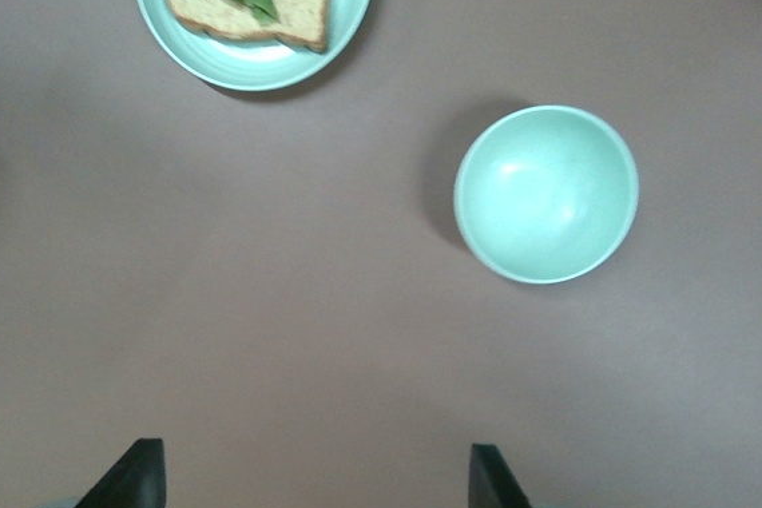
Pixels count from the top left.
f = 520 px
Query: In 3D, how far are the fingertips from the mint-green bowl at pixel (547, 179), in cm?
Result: 36.0 centimetres, roughly.
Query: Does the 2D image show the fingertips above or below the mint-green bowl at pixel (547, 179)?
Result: The fingertips appear below the mint-green bowl at pixel (547, 179) in the 2D image.
